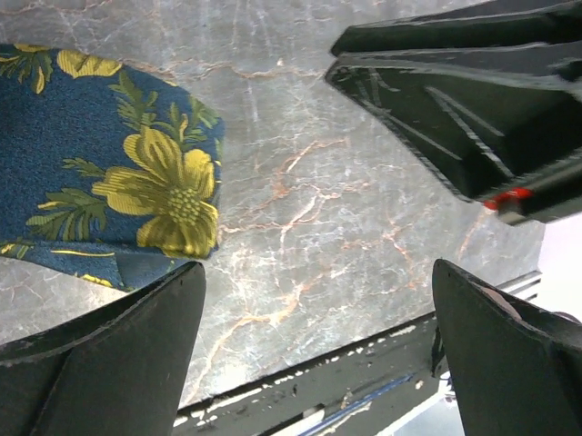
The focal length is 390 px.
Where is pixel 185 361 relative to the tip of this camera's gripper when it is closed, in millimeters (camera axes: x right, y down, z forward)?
(-44, 27, -20)

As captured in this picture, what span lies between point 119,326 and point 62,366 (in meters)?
0.019

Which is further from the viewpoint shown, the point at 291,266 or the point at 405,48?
the point at 291,266

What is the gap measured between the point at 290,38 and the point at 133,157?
0.150 meters

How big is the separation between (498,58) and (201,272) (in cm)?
12.4

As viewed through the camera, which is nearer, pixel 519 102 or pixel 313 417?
pixel 519 102

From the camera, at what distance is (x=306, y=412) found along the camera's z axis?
1.067 ft

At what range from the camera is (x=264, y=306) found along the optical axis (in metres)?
0.269

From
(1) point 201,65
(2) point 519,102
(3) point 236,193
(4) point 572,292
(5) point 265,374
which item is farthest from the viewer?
(4) point 572,292

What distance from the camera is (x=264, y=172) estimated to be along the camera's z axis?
24.5cm

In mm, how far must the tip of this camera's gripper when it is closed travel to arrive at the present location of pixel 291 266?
129

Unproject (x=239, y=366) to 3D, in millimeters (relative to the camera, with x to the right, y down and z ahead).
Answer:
(-34, 100, 266)

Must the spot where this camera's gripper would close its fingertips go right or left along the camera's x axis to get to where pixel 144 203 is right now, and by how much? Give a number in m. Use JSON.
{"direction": "left", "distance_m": 0.055}

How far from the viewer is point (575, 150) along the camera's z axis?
0.121m

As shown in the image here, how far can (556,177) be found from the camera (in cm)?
13.4

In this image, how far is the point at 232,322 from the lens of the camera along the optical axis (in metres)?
0.254

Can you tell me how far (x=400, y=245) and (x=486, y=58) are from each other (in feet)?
0.849

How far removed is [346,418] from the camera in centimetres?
36.2

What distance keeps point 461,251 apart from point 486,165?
1.098 feet

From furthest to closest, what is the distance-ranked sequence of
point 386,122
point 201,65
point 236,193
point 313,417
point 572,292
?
point 572,292
point 313,417
point 236,193
point 201,65
point 386,122

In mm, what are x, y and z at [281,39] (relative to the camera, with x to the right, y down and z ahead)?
(-5, -105, 231)

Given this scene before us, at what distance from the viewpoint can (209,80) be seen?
209 millimetres

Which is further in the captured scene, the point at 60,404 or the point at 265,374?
the point at 265,374

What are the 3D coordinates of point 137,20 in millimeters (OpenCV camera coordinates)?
(-68, -89, 181)

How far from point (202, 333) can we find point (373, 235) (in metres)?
0.163

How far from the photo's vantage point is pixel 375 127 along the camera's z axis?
0.995 feet

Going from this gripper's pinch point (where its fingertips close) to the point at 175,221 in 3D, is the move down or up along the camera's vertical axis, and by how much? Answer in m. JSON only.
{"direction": "up", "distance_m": 0.018}
